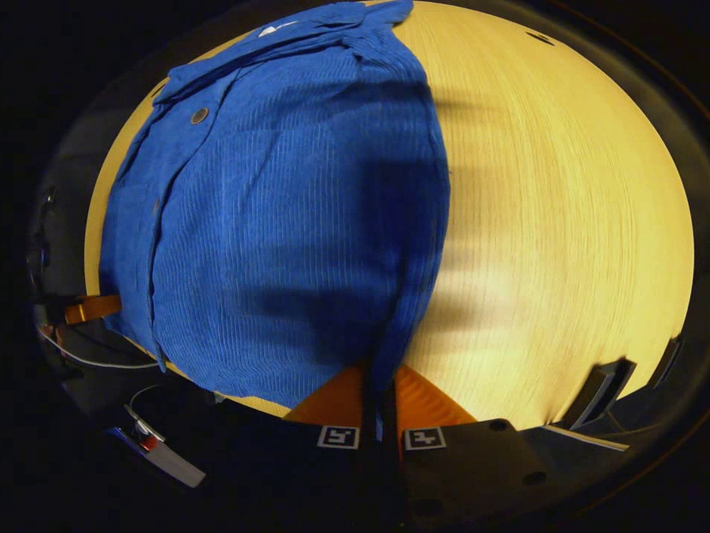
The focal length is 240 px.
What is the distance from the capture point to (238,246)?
0.141m

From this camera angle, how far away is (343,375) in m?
0.113

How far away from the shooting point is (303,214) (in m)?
0.131

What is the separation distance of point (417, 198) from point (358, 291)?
0.066m

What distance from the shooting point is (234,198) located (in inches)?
5.49

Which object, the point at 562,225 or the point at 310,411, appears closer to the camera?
the point at 310,411

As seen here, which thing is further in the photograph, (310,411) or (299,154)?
(299,154)

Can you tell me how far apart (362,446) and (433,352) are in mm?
90

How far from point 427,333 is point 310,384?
86 mm

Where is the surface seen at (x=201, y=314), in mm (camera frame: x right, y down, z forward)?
(-116, 40, 148)

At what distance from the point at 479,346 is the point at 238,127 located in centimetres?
23.8

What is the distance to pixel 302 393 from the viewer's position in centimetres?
14.0

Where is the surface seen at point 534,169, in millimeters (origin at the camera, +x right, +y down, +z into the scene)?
(115, -73, 109)

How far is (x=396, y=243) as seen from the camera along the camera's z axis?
12.5 cm

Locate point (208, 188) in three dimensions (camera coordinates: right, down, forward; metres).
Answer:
(-0.107, -0.064, 0.139)

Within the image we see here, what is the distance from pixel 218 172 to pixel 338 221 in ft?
0.335

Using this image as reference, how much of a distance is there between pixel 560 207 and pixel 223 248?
22.8 centimetres

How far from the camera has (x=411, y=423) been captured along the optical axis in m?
0.069

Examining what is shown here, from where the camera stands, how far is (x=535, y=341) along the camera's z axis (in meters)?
0.114

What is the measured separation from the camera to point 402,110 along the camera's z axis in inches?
4.47
